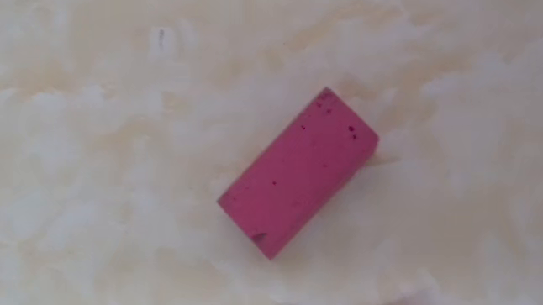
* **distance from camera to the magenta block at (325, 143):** 215 mm
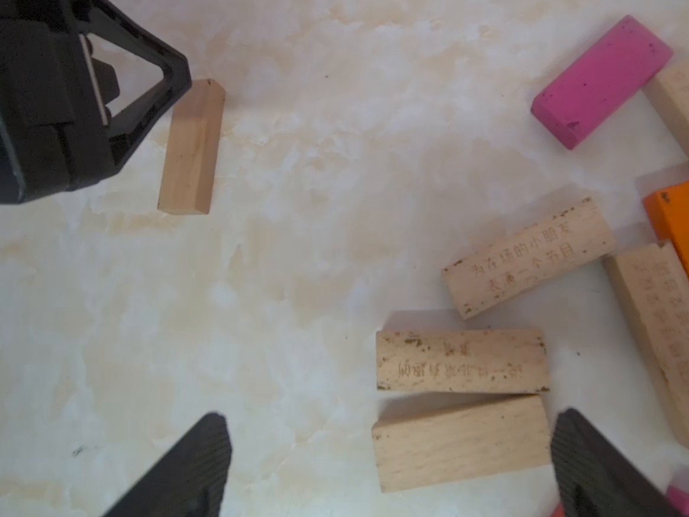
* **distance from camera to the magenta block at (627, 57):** 192 mm
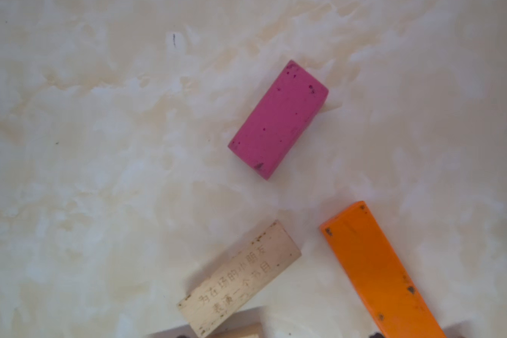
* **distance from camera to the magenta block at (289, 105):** 147 mm
